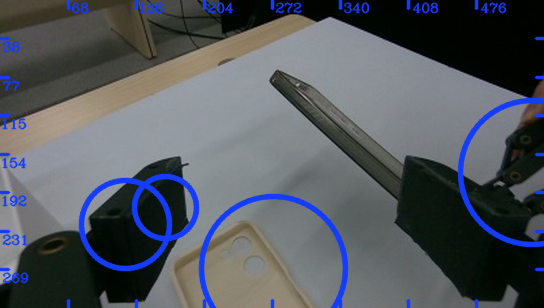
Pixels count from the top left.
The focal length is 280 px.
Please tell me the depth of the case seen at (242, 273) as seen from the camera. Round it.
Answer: 9 in
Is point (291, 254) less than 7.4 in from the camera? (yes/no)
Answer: no
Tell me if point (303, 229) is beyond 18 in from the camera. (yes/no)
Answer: no
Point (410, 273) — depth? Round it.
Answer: 10 in
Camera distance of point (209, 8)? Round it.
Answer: 74 in
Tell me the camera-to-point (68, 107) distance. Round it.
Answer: 16 in
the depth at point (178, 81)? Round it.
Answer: 18 in
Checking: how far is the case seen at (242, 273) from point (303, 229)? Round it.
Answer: 3 in
